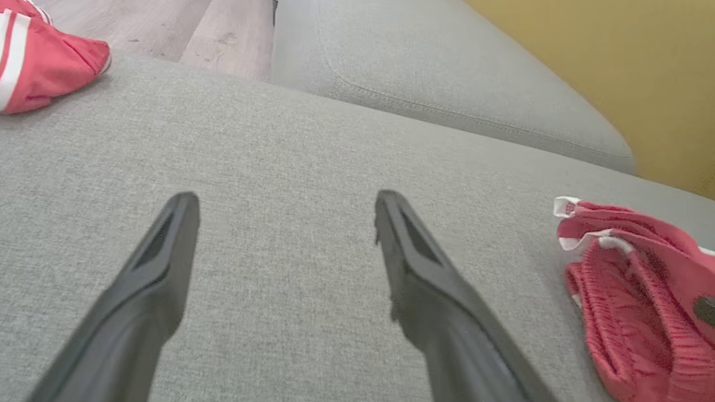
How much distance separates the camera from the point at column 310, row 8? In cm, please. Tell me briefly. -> From the viewpoint of this photo, the point at column 310, row 8 is 90.6 cm away.
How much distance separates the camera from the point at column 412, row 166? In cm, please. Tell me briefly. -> From the viewpoint of this photo, the point at column 412, row 166 is 37.1 cm away.
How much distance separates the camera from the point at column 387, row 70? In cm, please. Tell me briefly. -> From the viewpoint of this photo, the point at column 387, row 70 is 65.8 cm away.
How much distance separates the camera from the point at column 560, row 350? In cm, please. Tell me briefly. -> From the viewpoint of this photo, the point at column 560, row 350 is 26.7 cm away.
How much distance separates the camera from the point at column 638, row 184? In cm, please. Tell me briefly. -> From the viewpoint of this photo, the point at column 638, row 184 is 54.7 cm away.
